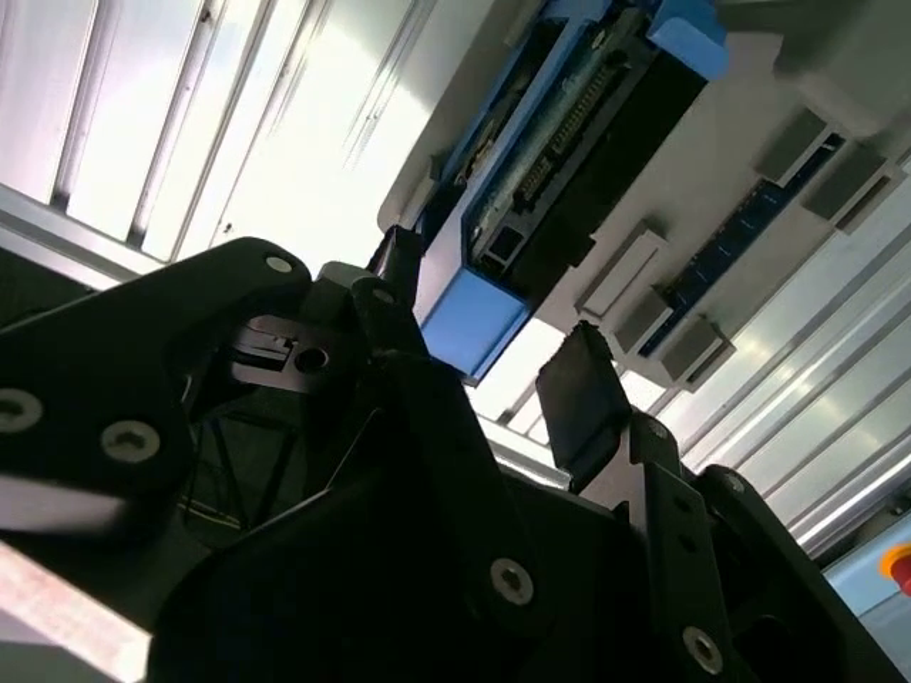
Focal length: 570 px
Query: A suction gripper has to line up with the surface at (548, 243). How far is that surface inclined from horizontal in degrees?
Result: 3 degrees
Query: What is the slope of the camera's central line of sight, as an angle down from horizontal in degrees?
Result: 60 degrees
